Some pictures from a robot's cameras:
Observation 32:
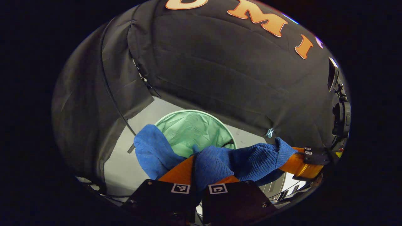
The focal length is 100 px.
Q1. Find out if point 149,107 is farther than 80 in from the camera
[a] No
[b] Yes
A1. [a] No

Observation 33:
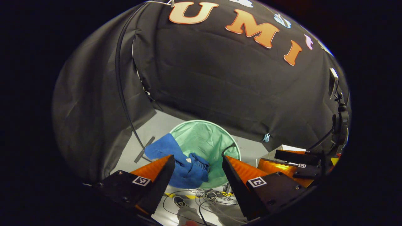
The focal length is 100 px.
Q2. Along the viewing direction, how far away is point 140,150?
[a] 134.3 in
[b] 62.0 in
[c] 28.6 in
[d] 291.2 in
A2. [c] 28.6 in

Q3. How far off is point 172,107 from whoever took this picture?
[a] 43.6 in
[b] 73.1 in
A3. [a] 43.6 in

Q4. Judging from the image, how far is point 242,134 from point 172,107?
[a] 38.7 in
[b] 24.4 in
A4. [a] 38.7 in

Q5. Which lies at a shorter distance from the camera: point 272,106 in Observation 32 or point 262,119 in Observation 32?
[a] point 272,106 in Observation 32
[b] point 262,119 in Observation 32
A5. [a] point 272,106 in Observation 32

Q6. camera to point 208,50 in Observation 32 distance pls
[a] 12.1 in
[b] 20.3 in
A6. [b] 20.3 in

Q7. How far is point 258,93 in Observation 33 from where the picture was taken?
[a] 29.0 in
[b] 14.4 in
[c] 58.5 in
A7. [a] 29.0 in

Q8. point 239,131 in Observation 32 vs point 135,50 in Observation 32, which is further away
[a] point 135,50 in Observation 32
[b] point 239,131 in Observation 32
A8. [b] point 239,131 in Observation 32

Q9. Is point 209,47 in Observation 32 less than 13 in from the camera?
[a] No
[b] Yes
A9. [a] No

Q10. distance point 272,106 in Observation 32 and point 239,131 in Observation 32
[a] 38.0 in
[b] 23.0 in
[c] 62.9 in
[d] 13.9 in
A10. [b] 23.0 in

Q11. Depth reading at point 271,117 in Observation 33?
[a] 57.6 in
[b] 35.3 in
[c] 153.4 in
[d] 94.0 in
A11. [b] 35.3 in

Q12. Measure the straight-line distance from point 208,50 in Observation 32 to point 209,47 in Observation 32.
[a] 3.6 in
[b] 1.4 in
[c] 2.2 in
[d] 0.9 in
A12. [d] 0.9 in

